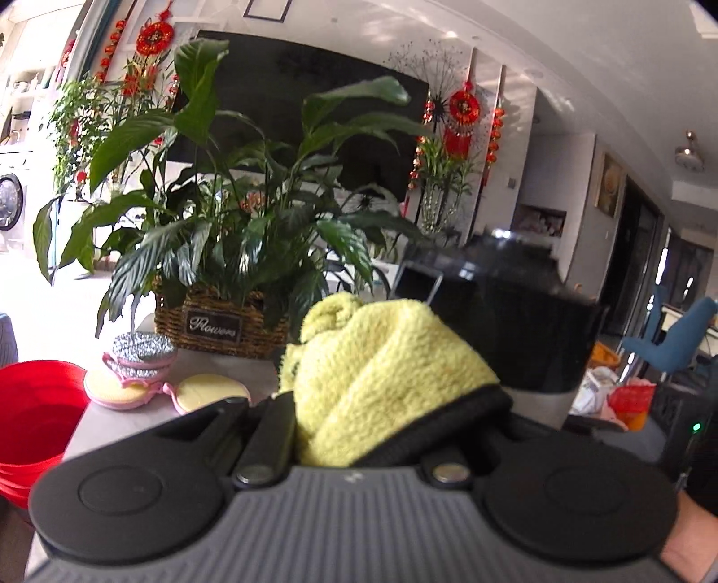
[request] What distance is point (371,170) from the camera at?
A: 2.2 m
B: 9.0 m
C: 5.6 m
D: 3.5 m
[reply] A
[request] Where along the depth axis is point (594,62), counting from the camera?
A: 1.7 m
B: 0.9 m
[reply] A
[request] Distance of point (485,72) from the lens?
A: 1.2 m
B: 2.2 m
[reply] B
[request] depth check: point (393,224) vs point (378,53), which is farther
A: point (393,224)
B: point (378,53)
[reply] B
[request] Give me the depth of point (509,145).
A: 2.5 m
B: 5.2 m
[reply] A
